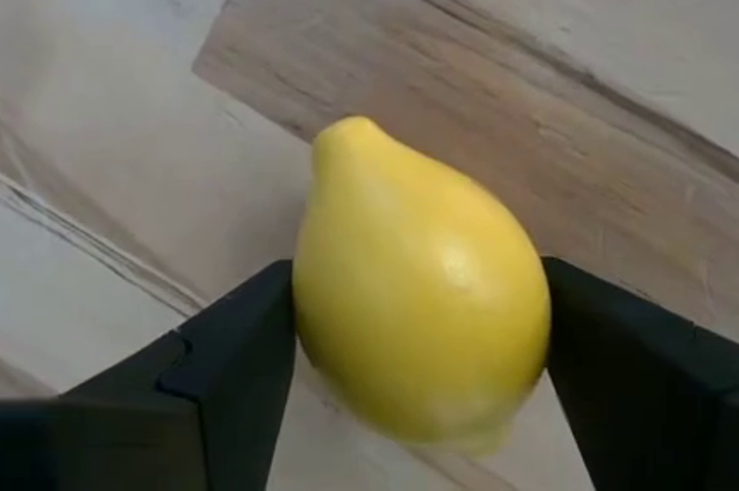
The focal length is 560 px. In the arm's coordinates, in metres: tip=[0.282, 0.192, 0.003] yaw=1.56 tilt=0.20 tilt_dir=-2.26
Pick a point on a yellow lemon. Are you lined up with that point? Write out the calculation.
Yellow lemon: pixel (420, 287)
Spot straight below the gripper: (426, 277)
Gap right in the image ≈ 0.001 m
Gap up in the image ≈ 0.007 m
Image right, in the arm's axes = (cos(yaw), sin(yaw)) = (cos(1.56), sin(1.56)) = (0.011, 1.000)
Image up, in the arm's axes = (-sin(yaw), cos(yaw)) = (-1.000, 0.011)
Move = gap right × image right + gap up × image up = 0.001 × (0.011, 1.000) + 0.007 × (-1.000, 0.011) = (-0.007, 0.001) m
Target = tip + move = (0.282, 0.192) + (-0.007, 0.001) = (0.275, 0.193) m
Distance to move = √((-0.007)² + 0.001²) = 0.007 m
Lined up (within 0.02 m)? 0.007 < 0.02, so yes
